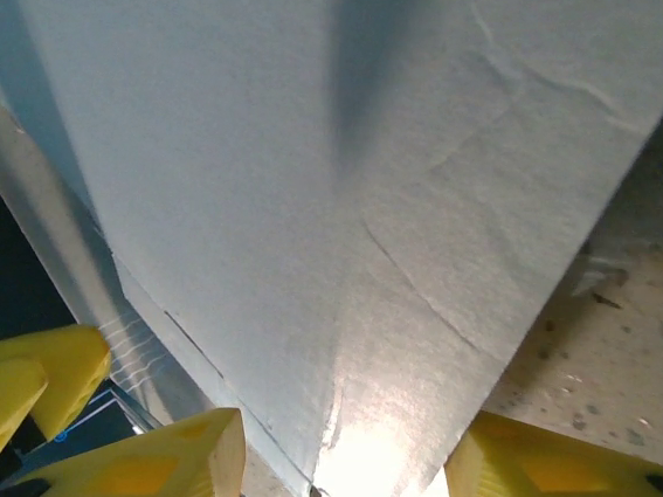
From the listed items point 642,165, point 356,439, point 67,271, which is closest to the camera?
point 642,165

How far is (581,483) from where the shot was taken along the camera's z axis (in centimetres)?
6.7

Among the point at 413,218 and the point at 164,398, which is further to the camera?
the point at 164,398

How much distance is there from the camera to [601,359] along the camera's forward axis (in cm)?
7.8

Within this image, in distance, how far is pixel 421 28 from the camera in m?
0.067

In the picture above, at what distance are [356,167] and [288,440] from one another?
0.122 m

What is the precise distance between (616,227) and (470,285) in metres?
0.024

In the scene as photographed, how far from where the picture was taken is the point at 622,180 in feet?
0.206

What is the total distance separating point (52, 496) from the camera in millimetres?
60

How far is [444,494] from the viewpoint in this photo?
5.33 inches

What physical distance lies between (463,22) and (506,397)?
2.97 inches

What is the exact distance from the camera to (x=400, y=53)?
7.0 cm

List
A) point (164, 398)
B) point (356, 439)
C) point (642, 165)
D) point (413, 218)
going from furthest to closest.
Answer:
point (164, 398) > point (356, 439) > point (413, 218) > point (642, 165)

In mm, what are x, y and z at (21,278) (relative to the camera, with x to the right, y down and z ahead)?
(-417, 41, 614)

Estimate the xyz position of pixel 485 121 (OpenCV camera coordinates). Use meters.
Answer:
(0.022, -0.018, 0.066)

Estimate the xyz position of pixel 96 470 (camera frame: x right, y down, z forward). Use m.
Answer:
(-0.035, 0.033, 0.067)

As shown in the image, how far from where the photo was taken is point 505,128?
65 mm

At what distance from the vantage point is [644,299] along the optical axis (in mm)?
68

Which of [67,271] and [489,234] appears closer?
[489,234]

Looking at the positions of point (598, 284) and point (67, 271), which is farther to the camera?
point (67, 271)

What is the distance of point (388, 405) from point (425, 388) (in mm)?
17

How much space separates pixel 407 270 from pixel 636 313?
3.8cm
